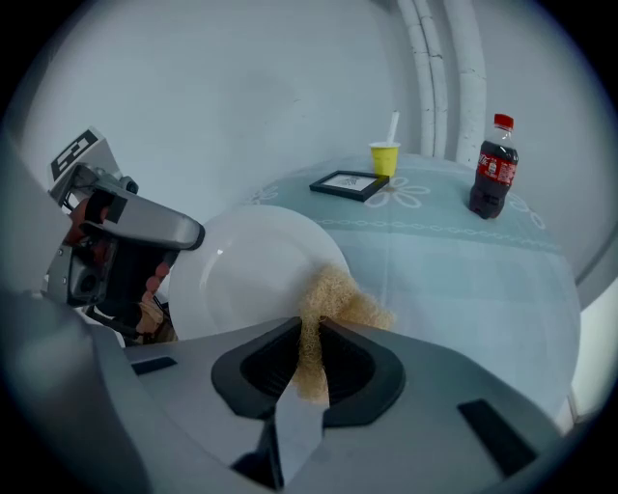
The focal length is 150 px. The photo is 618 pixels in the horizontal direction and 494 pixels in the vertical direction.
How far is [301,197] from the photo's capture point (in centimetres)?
34.0

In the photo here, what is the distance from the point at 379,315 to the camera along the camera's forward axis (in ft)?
0.358

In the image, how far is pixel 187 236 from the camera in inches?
3.81

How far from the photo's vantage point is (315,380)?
0.094 metres

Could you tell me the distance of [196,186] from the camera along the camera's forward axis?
0.580 metres

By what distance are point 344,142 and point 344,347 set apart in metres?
0.815

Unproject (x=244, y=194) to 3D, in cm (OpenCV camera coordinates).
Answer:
(-33.3, -27.1, 67.8)

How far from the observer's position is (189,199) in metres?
0.605

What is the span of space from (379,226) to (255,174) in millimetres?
650

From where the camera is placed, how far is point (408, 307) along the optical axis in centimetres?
11.3

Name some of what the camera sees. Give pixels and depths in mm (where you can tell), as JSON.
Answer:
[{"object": "tan scrubber", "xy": [333, 298], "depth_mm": 114}, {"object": "white plate", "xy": [245, 270]}]

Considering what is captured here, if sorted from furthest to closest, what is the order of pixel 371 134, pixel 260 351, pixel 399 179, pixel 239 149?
1. pixel 371 134
2. pixel 239 149
3. pixel 399 179
4. pixel 260 351

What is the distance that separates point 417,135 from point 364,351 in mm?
984

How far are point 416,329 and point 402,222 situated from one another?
0.150 meters

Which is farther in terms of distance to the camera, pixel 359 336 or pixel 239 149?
pixel 239 149

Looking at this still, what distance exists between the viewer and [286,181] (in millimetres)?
472

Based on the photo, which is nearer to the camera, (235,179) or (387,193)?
(387,193)

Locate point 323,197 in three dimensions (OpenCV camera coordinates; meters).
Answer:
(0.027, -0.112, 0.311)
